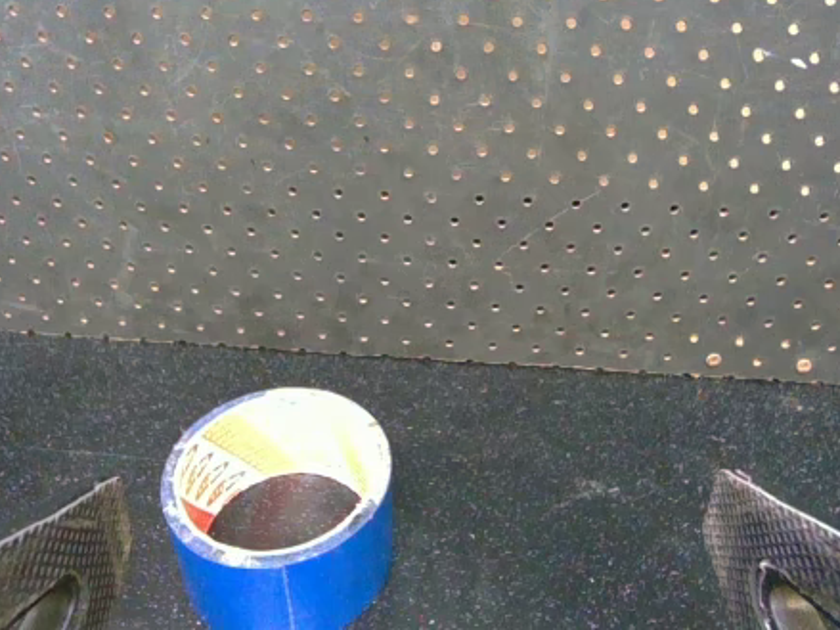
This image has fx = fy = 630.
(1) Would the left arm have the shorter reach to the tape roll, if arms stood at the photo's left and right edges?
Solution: Yes
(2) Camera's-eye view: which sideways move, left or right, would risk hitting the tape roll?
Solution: Left
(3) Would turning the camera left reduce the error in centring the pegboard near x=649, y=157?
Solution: No
